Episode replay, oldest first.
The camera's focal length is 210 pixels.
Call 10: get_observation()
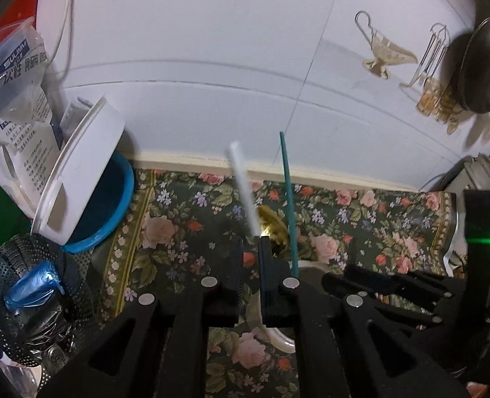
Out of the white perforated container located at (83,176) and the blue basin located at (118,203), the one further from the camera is the blue basin.
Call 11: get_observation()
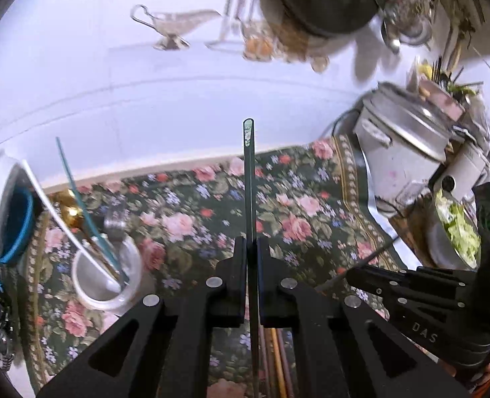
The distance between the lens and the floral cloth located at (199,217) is 0.350 m.
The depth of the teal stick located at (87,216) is 0.181 m.
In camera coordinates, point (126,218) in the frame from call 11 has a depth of 0.319 m.
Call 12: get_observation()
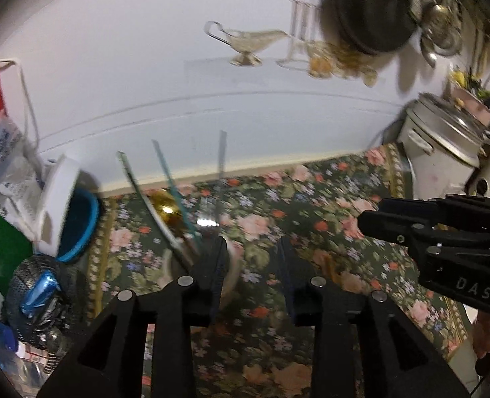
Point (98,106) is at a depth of 0.262 m.
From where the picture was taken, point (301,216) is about 0.395 m away.
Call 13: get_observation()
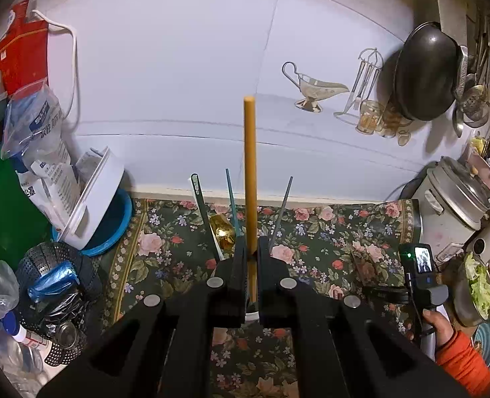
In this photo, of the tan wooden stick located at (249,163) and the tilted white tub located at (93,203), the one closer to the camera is the tan wooden stick.
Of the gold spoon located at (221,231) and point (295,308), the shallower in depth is point (295,308).
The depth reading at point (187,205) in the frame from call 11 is 0.363 m.
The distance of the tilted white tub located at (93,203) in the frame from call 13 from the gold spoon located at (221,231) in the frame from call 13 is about 0.189 m.
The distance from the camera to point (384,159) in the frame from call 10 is 0.339 m.
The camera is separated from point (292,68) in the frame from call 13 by 0.275 m.
